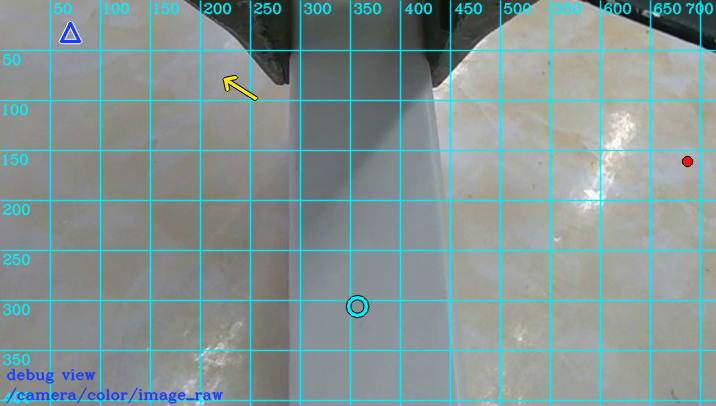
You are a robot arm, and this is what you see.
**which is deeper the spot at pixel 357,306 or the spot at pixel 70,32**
spot at pixel 70,32

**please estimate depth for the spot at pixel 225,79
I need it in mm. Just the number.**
180

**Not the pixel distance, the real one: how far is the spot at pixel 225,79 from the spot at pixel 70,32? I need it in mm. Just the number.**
58

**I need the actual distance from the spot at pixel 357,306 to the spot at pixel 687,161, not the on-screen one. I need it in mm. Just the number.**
119

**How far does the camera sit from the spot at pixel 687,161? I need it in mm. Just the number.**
170

